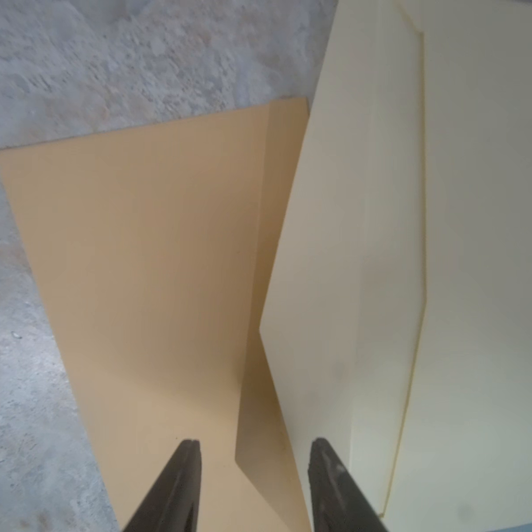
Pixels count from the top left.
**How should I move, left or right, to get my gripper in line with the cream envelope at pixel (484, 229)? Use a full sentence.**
Compared with the jaws, the cream envelope at pixel (484, 229) is off to the right.

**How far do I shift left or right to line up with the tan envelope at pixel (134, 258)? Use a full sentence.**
Measured sideways from the fingers, the position of the tan envelope at pixel (134, 258) is 4.6 centimetres to the left.

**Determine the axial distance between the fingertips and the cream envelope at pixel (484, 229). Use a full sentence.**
Projected onto the approach axis, the distance from the fingertips to the cream envelope at pixel (484, 229) comes to 6.5 centimetres.

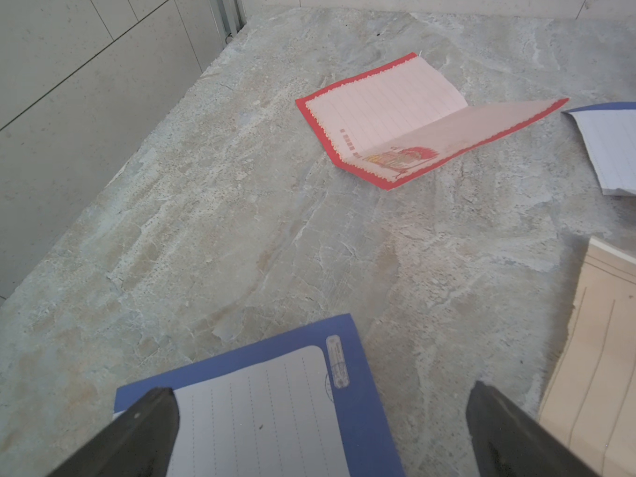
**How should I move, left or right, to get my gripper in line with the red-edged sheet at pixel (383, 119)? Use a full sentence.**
Compared with the jaws, the red-edged sheet at pixel (383, 119) is off to the right.

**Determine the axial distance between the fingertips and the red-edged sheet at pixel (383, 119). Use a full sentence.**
Projected onto the approach axis, the distance from the fingertips to the red-edged sheet at pixel (383, 119) comes to 19.5 centimetres.

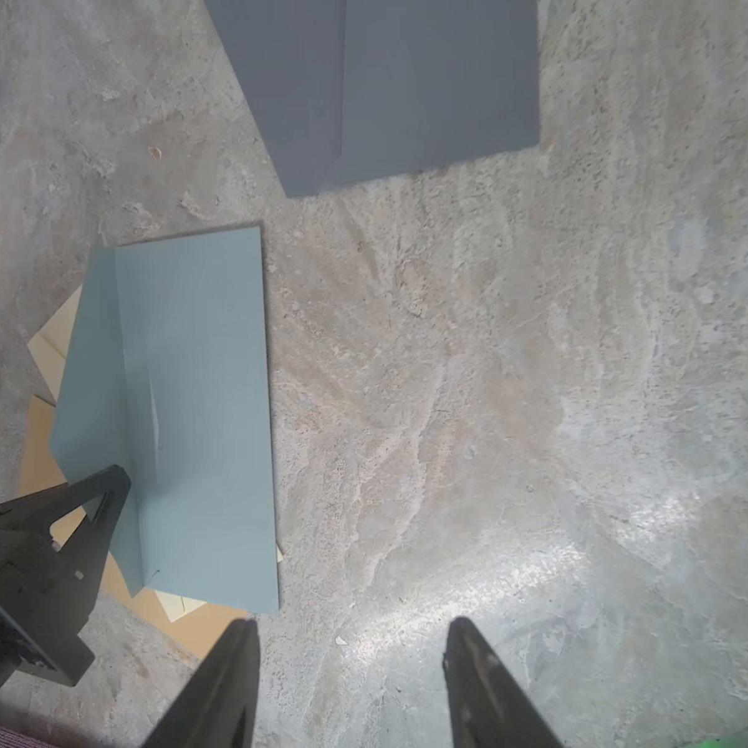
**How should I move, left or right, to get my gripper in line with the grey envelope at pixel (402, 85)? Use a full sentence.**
Compared with the jaws, the grey envelope at pixel (402, 85) is off to the right.

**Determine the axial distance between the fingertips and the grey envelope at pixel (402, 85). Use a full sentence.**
Projected onto the approach axis, the distance from the fingertips to the grey envelope at pixel (402, 85) comes to 18.8 centimetres.

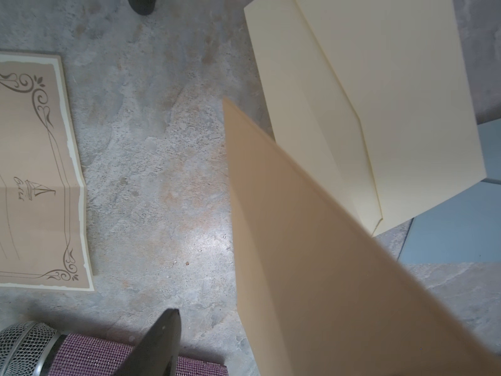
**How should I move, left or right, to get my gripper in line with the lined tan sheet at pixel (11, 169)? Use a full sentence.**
Compared with the jaws, the lined tan sheet at pixel (11, 169) is off to the left.

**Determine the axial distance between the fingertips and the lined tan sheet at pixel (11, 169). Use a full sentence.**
Projected onto the approach axis, the distance from the fingertips to the lined tan sheet at pixel (11, 169) comes to 9.5 centimetres.

